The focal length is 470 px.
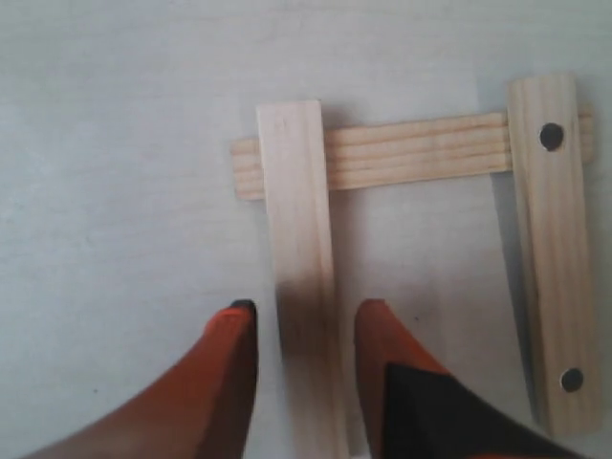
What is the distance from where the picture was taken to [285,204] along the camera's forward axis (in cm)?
12.4

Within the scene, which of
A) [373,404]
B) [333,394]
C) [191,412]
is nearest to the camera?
[191,412]

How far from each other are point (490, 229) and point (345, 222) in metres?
0.05

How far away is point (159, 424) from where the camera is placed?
0.217ft

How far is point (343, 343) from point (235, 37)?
0.318 feet

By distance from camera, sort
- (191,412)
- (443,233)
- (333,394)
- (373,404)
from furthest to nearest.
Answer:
(443,233) > (333,394) > (373,404) > (191,412)

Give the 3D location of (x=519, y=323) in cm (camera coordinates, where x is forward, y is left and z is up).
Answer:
(14.6, -6.6, -3.6)

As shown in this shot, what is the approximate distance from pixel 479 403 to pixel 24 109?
13.5cm

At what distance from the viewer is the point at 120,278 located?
0.454 ft

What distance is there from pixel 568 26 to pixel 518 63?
0.066ft

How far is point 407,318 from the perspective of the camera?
145mm

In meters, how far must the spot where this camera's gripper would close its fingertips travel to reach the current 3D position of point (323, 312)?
0.007

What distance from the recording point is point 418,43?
0.14 meters

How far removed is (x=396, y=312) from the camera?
0.477 feet

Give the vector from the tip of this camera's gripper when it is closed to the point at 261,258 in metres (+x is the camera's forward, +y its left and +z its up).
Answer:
(0.022, 0.015, 0.017)

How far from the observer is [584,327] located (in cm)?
13.7

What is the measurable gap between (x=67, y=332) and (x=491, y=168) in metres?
0.13

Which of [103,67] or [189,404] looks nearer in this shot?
[189,404]

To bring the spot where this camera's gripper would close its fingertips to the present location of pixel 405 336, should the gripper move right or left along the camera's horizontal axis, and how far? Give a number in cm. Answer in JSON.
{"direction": "right", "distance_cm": 1.9}

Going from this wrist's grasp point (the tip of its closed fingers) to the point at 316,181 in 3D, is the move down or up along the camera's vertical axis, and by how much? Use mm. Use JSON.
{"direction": "up", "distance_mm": 39}

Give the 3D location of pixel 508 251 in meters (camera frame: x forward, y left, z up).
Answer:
(0.148, -0.064, -0.014)

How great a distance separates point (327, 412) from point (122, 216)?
0.08 metres

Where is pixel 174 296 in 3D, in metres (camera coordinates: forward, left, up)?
(0.140, 0.038, -0.026)

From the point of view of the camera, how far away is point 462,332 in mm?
146

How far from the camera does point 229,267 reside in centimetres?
14.1

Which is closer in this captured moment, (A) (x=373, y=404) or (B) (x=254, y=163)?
(A) (x=373, y=404)

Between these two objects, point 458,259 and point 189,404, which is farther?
point 458,259
